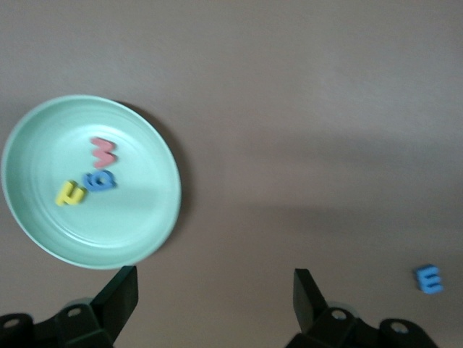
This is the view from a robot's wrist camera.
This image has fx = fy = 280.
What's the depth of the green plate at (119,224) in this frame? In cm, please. 34.4 centimetres
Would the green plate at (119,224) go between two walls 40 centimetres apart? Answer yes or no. Yes
